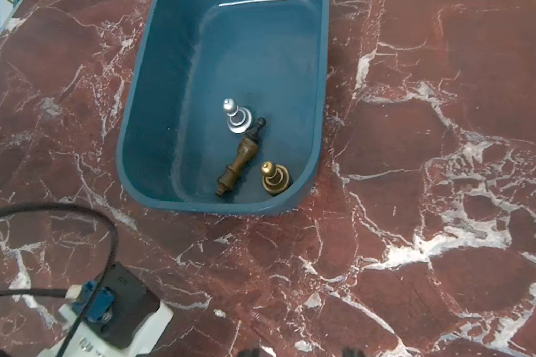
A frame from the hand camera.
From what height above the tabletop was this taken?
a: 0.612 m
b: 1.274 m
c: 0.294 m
c
